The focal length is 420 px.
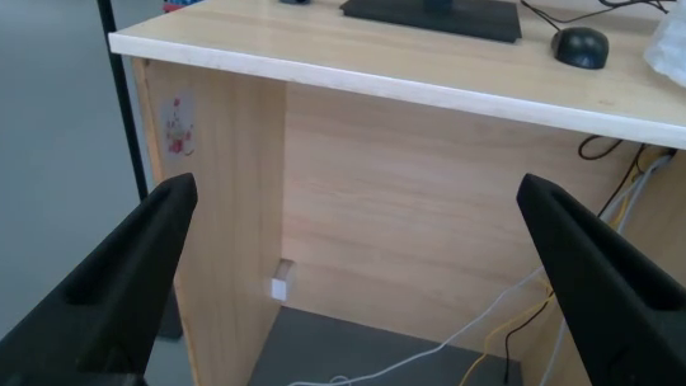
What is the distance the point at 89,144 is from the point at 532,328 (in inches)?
71.86

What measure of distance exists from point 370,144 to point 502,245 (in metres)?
0.385

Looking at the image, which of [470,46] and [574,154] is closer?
[470,46]

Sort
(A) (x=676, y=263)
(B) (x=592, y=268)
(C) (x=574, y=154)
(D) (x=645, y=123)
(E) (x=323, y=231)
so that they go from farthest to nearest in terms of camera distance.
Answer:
(E) (x=323, y=231)
(C) (x=574, y=154)
(A) (x=676, y=263)
(D) (x=645, y=123)
(B) (x=592, y=268)

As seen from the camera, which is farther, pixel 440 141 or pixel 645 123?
pixel 440 141

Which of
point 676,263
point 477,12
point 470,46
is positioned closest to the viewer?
point 470,46

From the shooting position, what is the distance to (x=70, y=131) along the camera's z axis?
5.902 ft

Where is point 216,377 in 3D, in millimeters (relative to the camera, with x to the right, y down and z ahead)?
(-265, 386, 834)

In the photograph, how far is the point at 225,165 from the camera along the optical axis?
2.161ft

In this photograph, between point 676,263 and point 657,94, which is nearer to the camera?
point 657,94

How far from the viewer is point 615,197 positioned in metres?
0.810

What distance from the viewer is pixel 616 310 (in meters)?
0.087

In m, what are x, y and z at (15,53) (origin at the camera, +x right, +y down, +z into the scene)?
(-1.849, -0.786, 2.240)

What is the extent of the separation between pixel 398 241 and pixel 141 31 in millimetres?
711

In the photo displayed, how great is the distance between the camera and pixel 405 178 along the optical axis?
881 millimetres

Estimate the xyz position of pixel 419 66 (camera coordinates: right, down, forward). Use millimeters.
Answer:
(73, -121, 400)

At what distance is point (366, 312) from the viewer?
3.790 feet

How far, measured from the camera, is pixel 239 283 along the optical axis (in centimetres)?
84.4

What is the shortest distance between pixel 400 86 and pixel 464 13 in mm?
259

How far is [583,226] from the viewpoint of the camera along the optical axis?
11.0 centimetres

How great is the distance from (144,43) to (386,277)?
2.636 ft

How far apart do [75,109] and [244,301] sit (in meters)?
1.607

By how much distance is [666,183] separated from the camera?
72.1 centimetres
